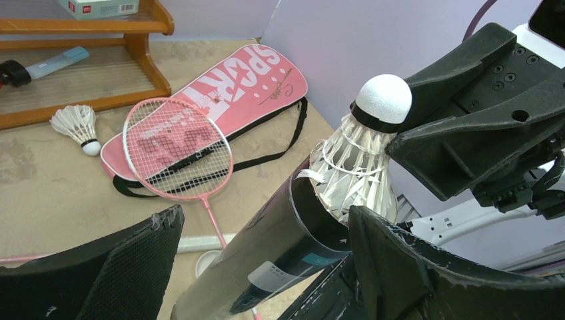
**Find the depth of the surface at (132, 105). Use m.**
about 0.595m

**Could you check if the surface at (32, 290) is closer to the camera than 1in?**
no

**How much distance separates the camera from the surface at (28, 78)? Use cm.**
about 47.9cm

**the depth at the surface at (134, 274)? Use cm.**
about 9.6cm

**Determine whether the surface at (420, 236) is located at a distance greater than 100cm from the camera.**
no

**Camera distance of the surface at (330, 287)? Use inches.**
about 22.7in

